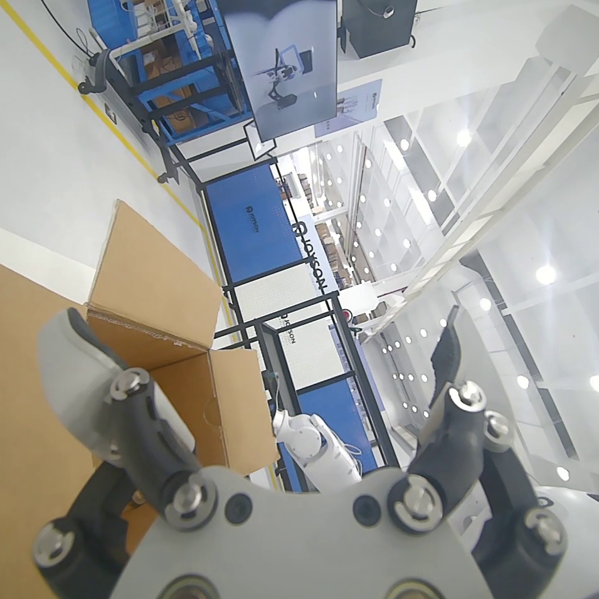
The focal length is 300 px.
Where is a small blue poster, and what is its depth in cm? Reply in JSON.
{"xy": [368, 98], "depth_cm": 348.1}
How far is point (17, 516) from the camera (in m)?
0.155
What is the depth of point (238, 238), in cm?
356.2
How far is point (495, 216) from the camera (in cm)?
490.5
